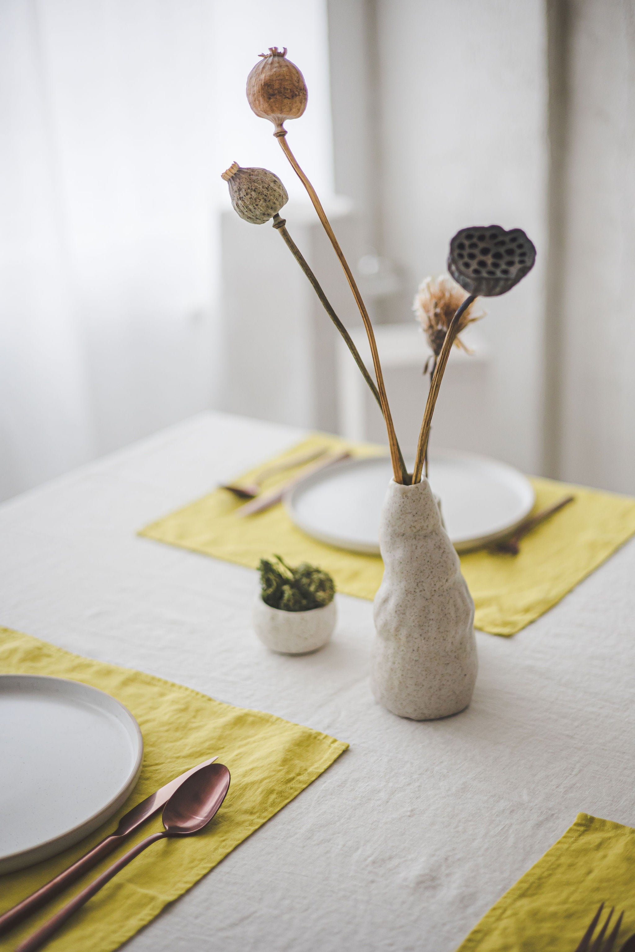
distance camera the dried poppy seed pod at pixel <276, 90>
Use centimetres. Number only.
107.2
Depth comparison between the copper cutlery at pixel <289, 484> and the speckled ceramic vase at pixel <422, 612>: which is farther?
copper cutlery
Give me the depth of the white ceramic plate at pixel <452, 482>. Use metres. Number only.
1.533
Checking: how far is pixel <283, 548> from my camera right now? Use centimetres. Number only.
141.6
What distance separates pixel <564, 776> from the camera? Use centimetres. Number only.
107.1
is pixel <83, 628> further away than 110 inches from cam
nope
